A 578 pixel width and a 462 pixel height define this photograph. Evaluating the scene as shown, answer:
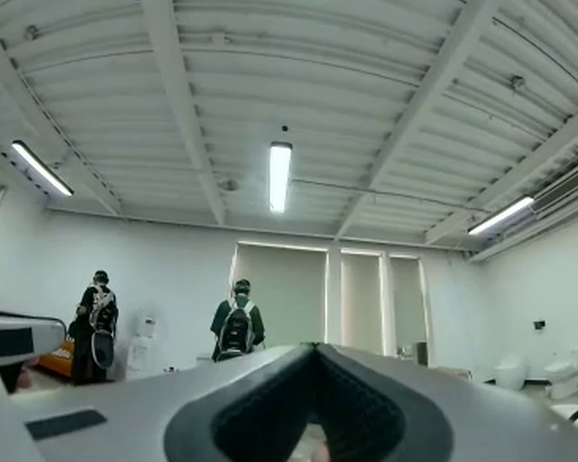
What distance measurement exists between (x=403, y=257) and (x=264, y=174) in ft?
10.57

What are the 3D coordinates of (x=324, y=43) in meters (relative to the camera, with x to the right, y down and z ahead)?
(0.220, -1.344, 1.426)

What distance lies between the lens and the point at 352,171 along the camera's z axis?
8.953ft

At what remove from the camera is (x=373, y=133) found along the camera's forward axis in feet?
7.08

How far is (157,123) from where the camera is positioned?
87.99 inches

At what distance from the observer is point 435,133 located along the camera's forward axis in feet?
6.63

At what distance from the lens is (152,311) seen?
3441mm

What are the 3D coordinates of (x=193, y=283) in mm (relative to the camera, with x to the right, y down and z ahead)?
(-1541, 830, 3710)

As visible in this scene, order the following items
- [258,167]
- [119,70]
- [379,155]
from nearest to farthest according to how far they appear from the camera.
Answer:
[119,70] < [379,155] < [258,167]

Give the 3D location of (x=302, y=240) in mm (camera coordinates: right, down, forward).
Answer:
(240, 172, 4282)

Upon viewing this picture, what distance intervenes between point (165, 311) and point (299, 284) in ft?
7.24

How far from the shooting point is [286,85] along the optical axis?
178.2 centimetres

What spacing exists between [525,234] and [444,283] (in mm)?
1809

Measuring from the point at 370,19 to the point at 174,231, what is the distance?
4.02 meters

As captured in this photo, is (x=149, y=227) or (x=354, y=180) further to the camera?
(x=149, y=227)

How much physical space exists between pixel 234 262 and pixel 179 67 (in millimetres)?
2991

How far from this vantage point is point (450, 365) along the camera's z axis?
11.418 ft

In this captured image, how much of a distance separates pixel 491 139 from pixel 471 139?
0.26 m

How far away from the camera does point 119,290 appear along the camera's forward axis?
350.0 centimetres

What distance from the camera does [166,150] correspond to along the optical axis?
102.88 inches

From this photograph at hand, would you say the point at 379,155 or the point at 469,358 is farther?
the point at 469,358

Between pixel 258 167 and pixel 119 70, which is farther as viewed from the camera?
pixel 258 167

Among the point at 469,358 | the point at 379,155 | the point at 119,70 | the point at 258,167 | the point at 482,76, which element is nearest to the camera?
the point at 482,76
